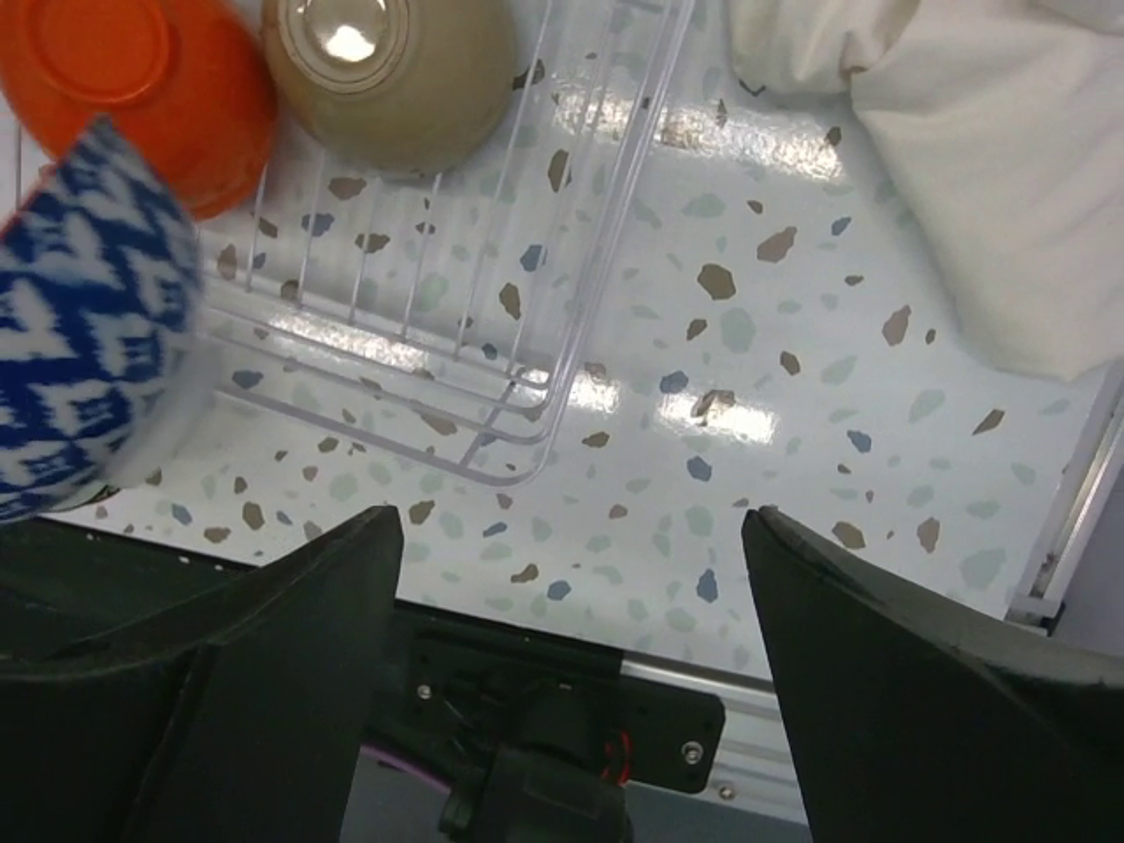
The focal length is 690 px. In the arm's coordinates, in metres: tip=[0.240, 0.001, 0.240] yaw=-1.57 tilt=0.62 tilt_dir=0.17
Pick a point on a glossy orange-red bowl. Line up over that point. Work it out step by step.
Glossy orange-red bowl: pixel (172, 69)
Going straight down, the gripper lands at: (628, 352)
Gap right in the image ≈ -0.176 m
Gap up in the image ≈ 0.124 m
Image right, in the arm's axes = (cos(yaw), sin(yaw)) = (cos(-1.57), sin(-1.57)) = (0.001, -1.000)
Image up, in the arm's axes = (-sin(yaw), cos(yaw)) = (1.000, 0.001)
Move = gap right × image right + gap up × image up = -0.176 × (0.001, -1.000) + 0.124 × (1.000, 0.001) = (0.124, 0.176) m
New position = tip + move = (0.240, 0.001) + (0.124, 0.176) = (0.364, 0.177) m
Length of the move = √(0.124² + 0.176²) = 0.215 m
Already lined up (within 0.02 m)? 0.215 ≥ 0.02, so no
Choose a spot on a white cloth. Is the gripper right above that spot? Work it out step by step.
White cloth: pixel (989, 100)
Going straight down, the gripper lands at: (628, 352)
Gap right in the image ≈ 0.145 m
Gap up in the image ≈ 0.112 m
Image right, in the arm's axes = (cos(yaw), sin(yaw)) = (cos(-1.57), sin(-1.57)) = (0.001, -1.000)
Image up, in the arm's axes = (-sin(yaw), cos(yaw)) = (1.000, 0.001)
Move = gap right × image right + gap up × image up = 0.145 × (0.001, -1.000) + 0.112 × (1.000, 0.001) = (0.112, -0.145) m
New position = tip + move = (0.240, 0.001) + (0.112, -0.145) = (0.352, -0.144) m
Length of the move = √(0.112² + (-0.145)²) = 0.183 m
Lined up (within 0.02 m)? 0.183 ≥ 0.02, so no
